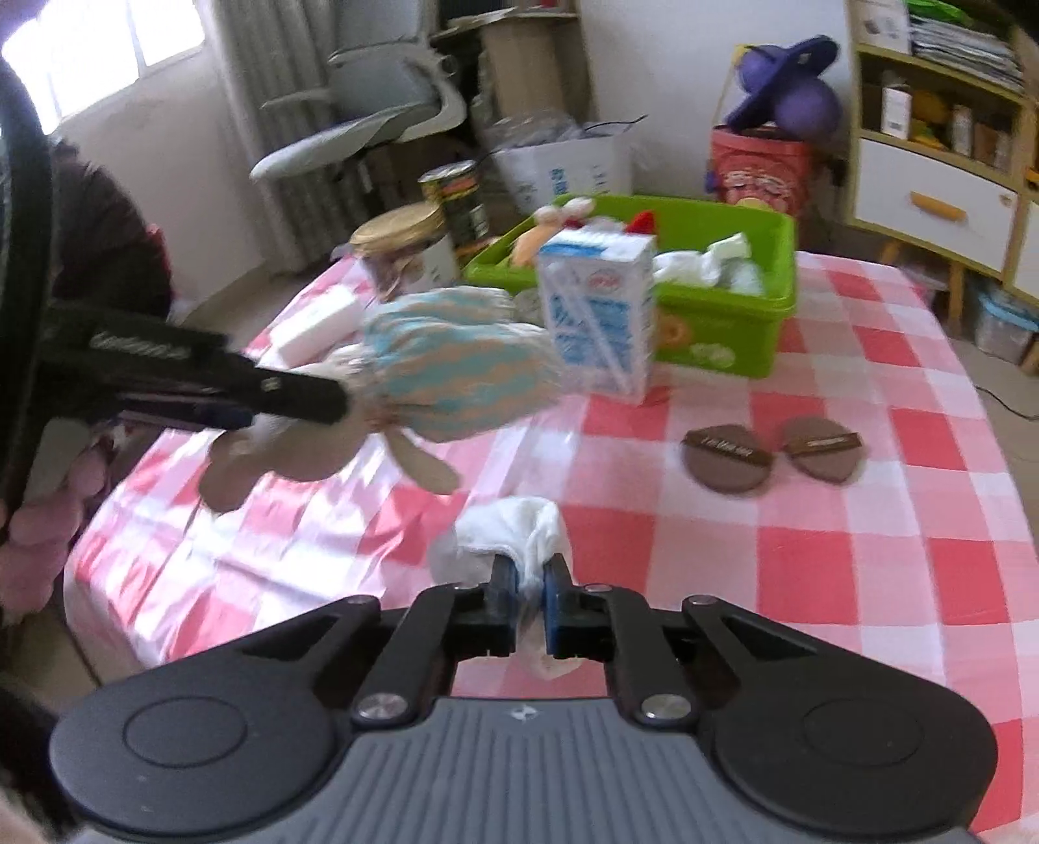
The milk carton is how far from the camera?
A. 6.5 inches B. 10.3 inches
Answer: B
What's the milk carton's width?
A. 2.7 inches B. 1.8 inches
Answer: A
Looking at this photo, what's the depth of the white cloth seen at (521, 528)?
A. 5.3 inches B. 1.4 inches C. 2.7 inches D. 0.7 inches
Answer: A
